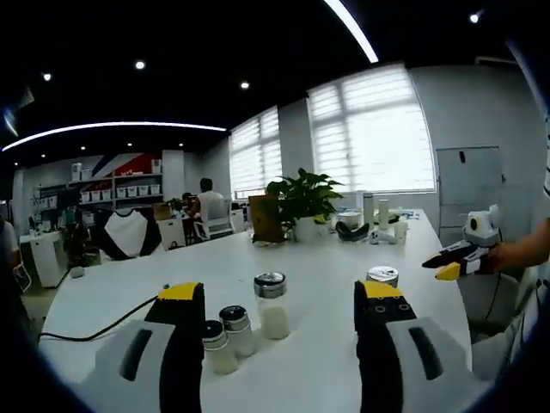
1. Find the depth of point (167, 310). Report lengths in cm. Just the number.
7
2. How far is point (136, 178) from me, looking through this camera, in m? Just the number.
3.55
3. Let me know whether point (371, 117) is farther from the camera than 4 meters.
no
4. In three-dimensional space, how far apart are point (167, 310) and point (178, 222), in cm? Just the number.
279
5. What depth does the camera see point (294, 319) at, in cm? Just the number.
31
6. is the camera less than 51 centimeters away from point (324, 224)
no
